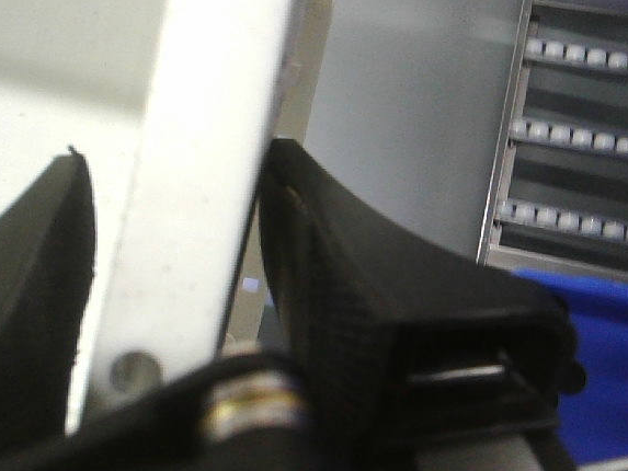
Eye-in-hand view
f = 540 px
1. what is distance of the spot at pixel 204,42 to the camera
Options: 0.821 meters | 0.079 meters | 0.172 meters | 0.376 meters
0.079 meters
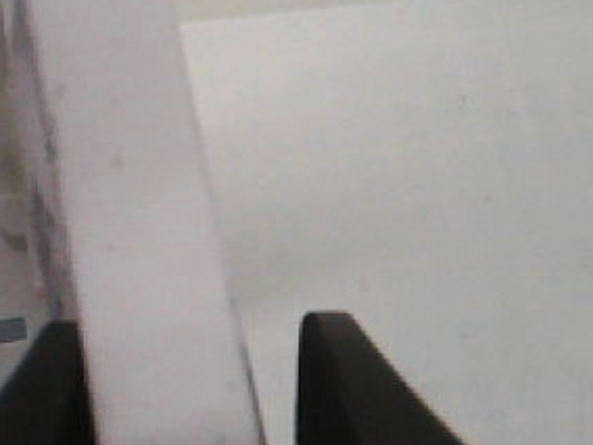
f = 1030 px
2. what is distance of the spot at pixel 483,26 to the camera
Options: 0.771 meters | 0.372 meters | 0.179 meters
0.372 meters
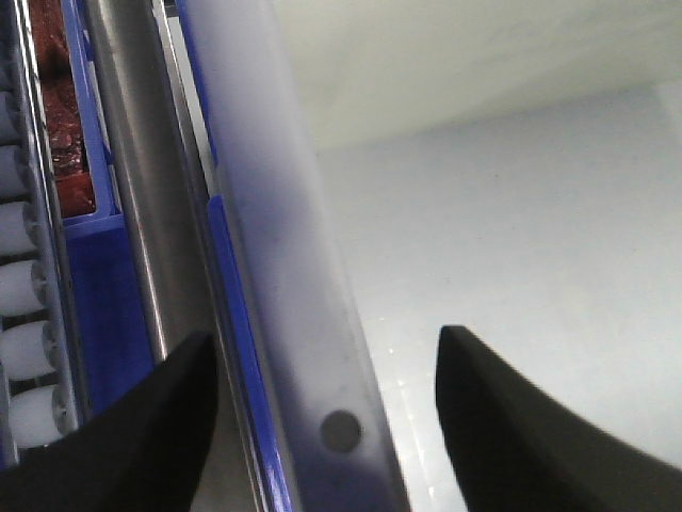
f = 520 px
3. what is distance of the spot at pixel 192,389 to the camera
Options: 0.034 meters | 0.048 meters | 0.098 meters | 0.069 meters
0.098 meters
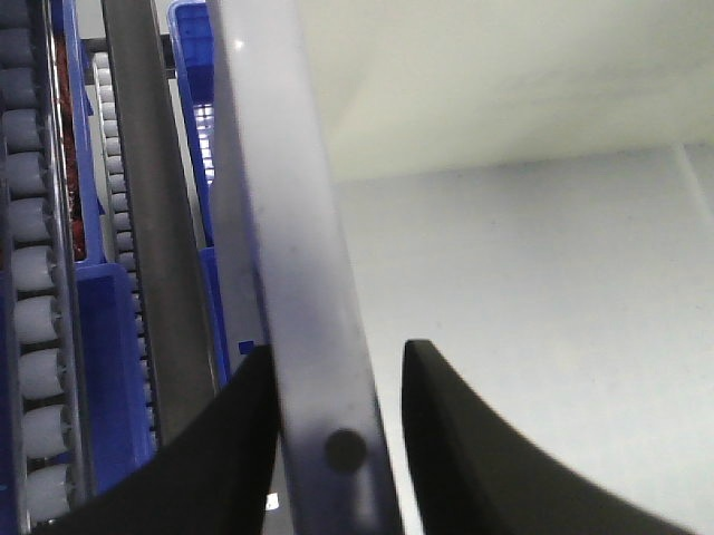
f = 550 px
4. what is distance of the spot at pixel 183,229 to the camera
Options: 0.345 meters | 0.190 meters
0.345 meters
